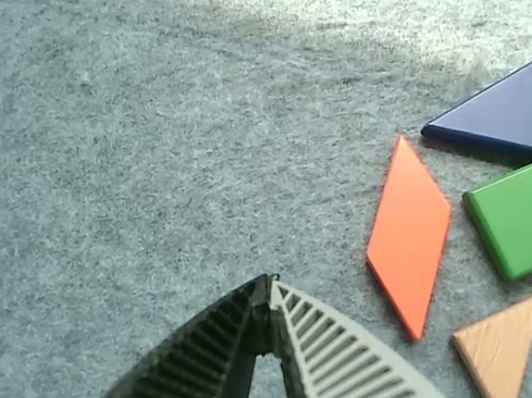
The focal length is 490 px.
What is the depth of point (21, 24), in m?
0.221
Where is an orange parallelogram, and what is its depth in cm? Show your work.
Location: (408, 235)
Edge pixels: (371, 228), (443, 246)
Span in pixels = √((443 - 371)² + (246 - 228)²) = 74 px
Actual span ≈ 2.6 cm
Distance = focal length × actual span / span in pixels = 490 × 2.6 / 74 = 17.2 cm
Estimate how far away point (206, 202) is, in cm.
19.5
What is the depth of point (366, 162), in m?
0.193
